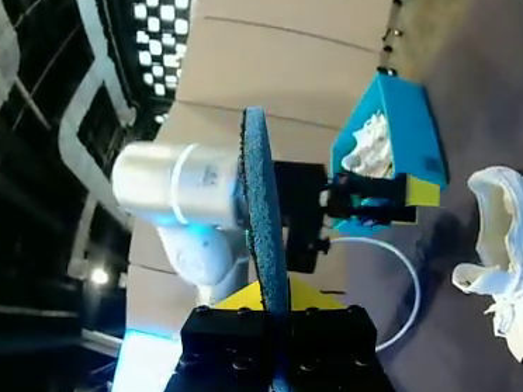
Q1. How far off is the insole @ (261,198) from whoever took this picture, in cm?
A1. 9.1

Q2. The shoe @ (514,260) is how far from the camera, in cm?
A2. 25.0

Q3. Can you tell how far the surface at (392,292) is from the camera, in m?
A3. 0.695

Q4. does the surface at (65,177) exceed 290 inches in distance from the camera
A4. Nope

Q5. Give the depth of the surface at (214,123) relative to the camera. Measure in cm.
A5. 233.3

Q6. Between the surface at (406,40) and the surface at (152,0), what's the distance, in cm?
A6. 425.9

